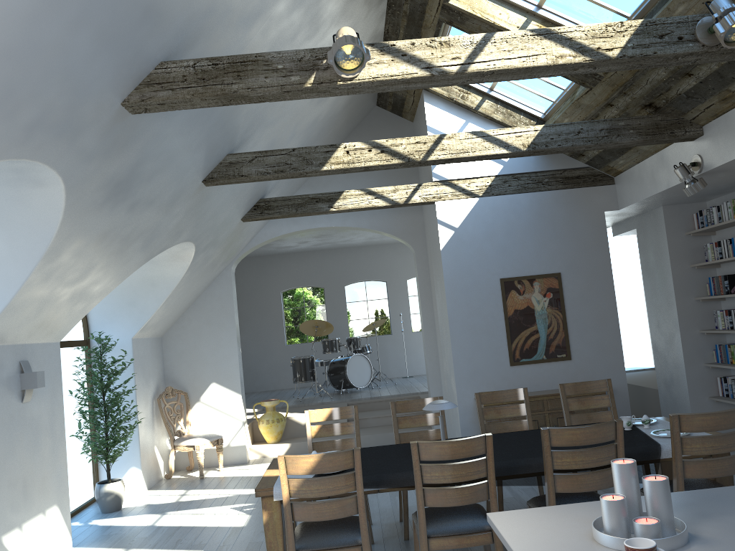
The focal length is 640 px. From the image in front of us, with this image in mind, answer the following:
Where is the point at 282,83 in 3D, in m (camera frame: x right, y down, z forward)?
(-0.50, -1.12, 3.72)

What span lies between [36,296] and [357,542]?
2.91 meters

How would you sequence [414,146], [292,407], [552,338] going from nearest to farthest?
1. [414,146]
2. [552,338]
3. [292,407]

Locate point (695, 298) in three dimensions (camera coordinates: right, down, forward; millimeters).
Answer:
(3934, 279, 7626)

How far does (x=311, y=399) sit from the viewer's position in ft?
36.1

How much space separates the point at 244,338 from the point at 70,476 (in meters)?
7.15

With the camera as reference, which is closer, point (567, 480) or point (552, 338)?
point (567, 480)

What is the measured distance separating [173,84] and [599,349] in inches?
230

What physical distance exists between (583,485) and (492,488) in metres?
0.52

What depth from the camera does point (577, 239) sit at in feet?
25.2

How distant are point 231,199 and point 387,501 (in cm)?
345

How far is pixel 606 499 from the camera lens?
6.97ft

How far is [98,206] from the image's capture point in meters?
4.40

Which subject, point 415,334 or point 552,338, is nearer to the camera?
point 552,338

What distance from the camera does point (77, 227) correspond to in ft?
14.3

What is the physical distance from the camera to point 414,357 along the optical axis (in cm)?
1392

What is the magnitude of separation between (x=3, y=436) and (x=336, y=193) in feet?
14.3

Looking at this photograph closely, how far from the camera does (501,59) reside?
376 cm

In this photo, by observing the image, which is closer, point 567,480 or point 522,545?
point 522,545

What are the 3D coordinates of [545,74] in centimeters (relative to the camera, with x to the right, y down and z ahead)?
(109, -123, 390)

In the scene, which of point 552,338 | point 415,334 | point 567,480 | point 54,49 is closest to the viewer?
point 54,49

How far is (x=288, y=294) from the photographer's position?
14082mm

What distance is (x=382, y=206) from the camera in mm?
7730
